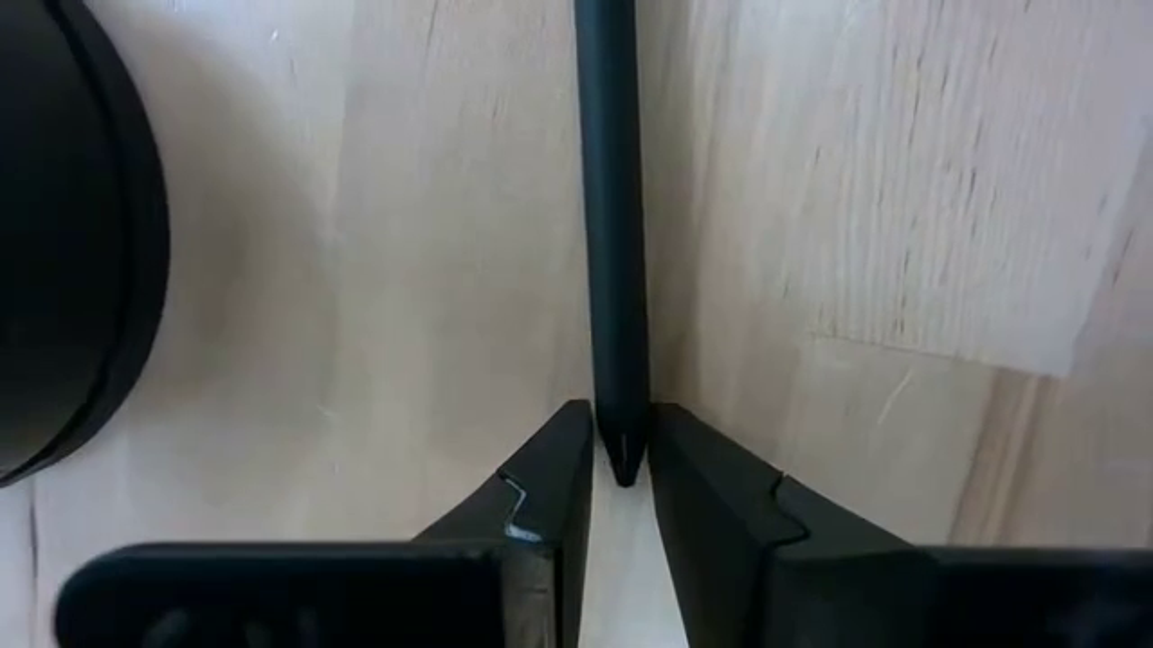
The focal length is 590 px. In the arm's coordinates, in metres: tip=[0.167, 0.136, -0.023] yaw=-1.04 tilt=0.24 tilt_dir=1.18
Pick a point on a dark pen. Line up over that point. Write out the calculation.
Dark pen: at (613, 215)
Going straight down, the gripper lands at: (634, 430)
Error right in the image ≈ -0.003 m
Error up in the image ≈ 0.039 m
Image right, in the arm's axes = (cos(yaw), sin(yaw)) = (cos(-1.04), sin(-1.04)) = (0.506, -0.862)
Image up, in the arm's axes = (-sin(yaw), cos(yaw)) = (0.862, 0.506)
Move = error right · image right + error up · image up = -0.003 · (0.506, -0.862) + 0.039 · (0.862, 0.506) = (0.032, 0.022) m
Goal = tip + move = (0.167, 0.136) + (0.032, 0.022) = (0.199, 0.158) m
Distance to move = √(0.032² + 0.022²) = 0.039 m
Lined up to begin with (within 0.02 m)? 0.039 ≥ 0.02, so no
